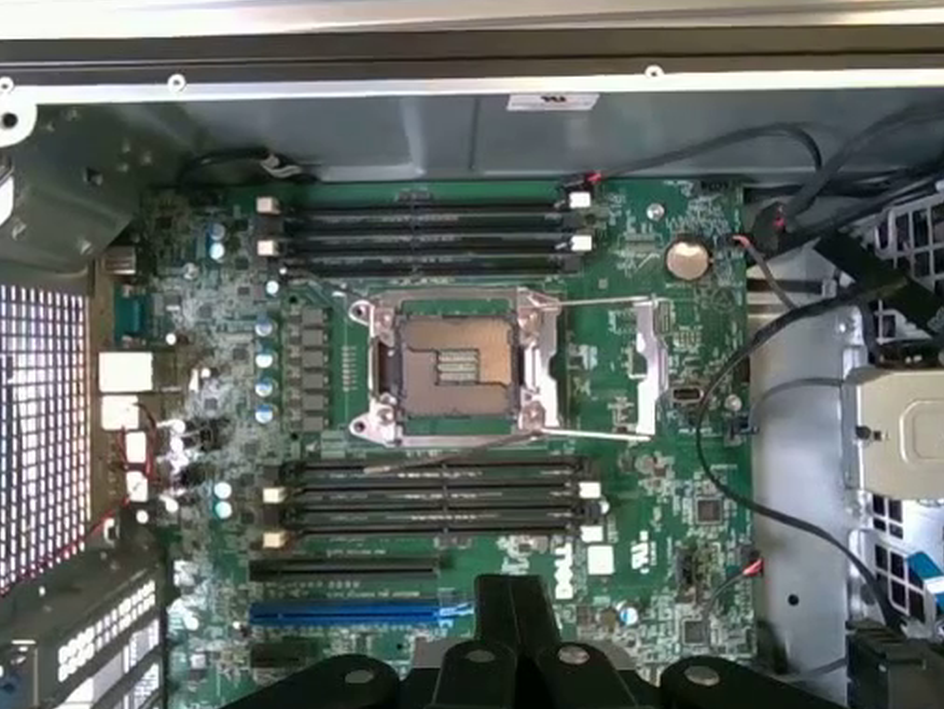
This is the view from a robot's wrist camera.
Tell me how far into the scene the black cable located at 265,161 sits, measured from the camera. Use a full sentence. The black cable located at 265,161 is at a depth of 32.7 cm.
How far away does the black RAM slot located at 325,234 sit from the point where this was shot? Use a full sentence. Relative to the camera, the black RAM slot located at 325,234 sits at a depth of 35.8 cm.
